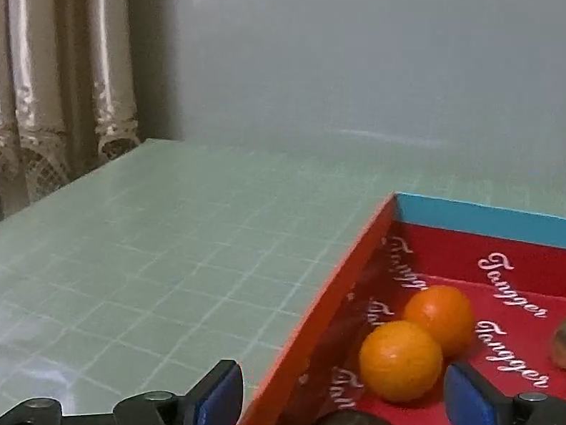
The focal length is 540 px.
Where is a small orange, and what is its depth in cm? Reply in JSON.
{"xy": [399, 360], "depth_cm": 23.8}
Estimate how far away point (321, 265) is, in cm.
38.0
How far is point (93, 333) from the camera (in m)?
0.293
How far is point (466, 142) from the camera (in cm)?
58.8
